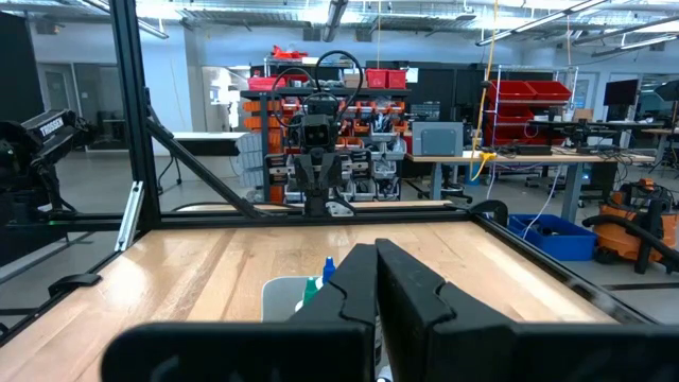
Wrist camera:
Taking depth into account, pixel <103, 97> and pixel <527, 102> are 5.5 meters apart.
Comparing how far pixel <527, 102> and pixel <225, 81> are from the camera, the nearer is pixel <527, 102>.
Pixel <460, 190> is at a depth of 3.6 meters.
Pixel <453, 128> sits 2.3 meters from the camera.
